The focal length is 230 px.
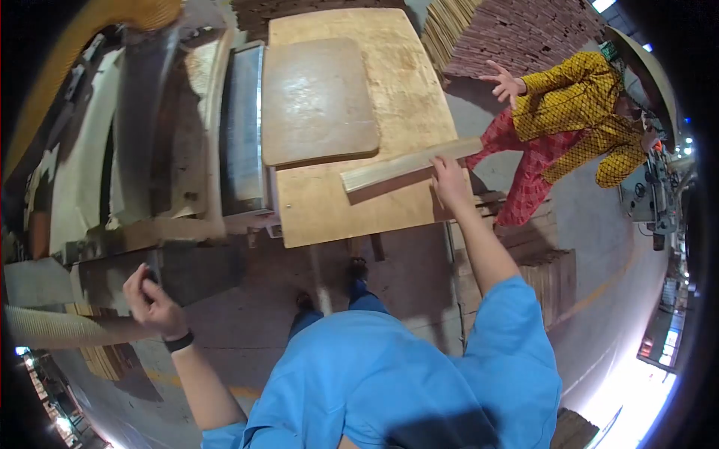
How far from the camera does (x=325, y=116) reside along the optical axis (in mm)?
624

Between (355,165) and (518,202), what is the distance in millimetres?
822

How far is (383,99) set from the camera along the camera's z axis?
0.668 meters

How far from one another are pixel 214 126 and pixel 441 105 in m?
0.734

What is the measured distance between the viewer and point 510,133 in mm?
769

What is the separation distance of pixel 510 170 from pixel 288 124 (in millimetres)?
1697

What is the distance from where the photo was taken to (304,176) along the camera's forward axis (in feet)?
2.101

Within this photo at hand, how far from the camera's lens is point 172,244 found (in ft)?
1.005

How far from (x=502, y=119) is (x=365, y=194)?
752 millimetres

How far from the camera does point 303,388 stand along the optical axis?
0.261 metres

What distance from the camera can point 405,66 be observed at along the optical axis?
662 millimetres

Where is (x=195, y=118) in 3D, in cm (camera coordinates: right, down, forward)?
(-42.7, -31.9, 45.5)

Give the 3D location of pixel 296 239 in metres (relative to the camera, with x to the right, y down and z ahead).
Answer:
(-0.157, 0.008, 0.637)

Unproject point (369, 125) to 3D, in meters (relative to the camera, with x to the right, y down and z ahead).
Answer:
(0.051, -0.335, 0.637)

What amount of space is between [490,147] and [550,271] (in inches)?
41.42

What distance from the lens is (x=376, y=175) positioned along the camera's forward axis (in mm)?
603

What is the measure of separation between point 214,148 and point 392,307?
135.8 centimetres

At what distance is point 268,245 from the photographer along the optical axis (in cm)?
138.0
